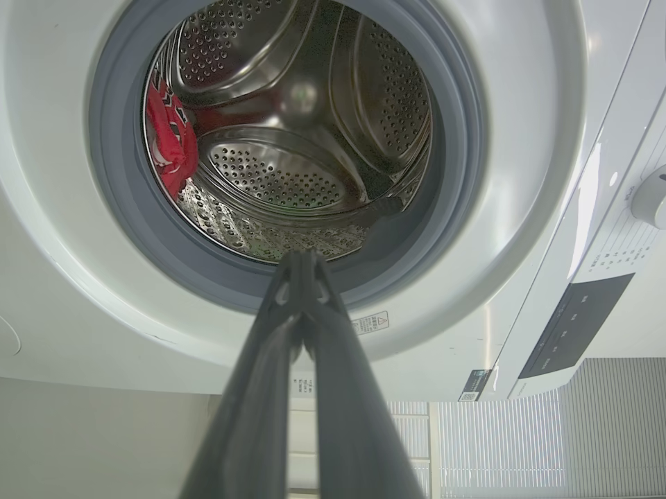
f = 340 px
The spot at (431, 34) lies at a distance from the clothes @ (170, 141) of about 31 centimetres.
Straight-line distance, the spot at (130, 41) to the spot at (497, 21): 27 centimetres.
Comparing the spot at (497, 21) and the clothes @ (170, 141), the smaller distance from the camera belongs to the spot at (497, 21).
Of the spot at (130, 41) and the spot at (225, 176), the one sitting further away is the spot at (225, 176).
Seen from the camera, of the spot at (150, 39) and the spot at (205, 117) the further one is the spot at (205, 117).
